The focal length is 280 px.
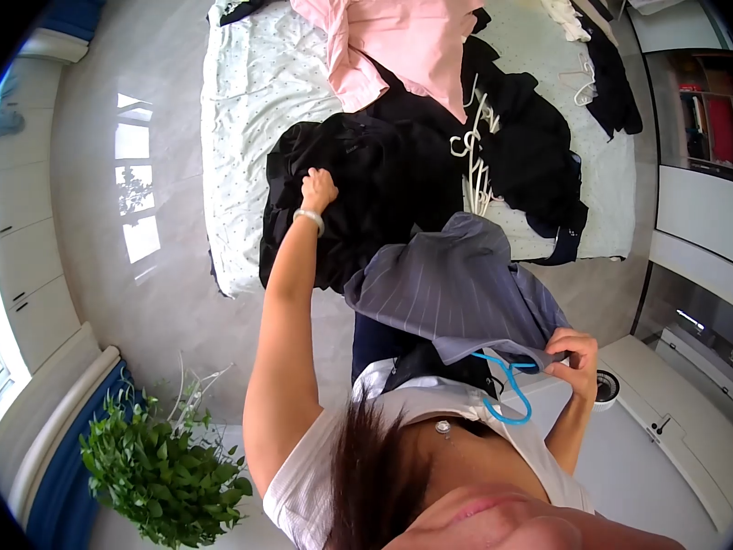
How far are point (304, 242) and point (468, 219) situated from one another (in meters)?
0.526

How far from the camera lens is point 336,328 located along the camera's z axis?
134.6 centimetres

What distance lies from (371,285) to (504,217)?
62.8 centimetres

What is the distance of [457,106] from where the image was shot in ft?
2.076

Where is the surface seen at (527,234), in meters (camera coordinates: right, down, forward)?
(0.555, -0.148, 0.858)

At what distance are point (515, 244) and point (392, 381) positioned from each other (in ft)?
2.124

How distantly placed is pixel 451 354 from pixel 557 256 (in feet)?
2.818

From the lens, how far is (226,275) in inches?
31.58

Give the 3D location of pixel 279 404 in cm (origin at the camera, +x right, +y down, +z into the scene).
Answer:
(-7.7, 11.1, 21.9)

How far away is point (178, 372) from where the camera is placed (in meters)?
1.308

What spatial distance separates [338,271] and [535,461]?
0.659 m

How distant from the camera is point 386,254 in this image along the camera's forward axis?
1.899 feet

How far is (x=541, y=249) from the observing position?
882mm

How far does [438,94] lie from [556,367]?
67.5cm

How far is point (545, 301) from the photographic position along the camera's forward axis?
456 millimetres

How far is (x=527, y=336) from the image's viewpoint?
1.242ft

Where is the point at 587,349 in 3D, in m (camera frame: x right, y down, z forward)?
(0.298, 0.097, 0.283)

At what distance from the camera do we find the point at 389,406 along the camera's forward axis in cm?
22.5
